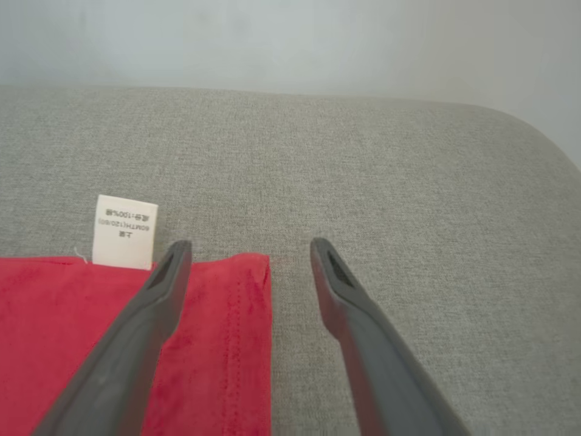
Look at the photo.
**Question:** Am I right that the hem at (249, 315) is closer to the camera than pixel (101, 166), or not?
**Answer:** Yes

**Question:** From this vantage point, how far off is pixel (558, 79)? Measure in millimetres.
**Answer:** ~422 millimetres

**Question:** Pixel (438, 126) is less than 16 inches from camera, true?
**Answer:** Yes

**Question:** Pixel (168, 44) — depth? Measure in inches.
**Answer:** ~13.6 inches

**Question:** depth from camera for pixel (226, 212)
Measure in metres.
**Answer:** ~0.168 metres

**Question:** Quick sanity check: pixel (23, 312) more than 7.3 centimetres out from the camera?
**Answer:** Yes

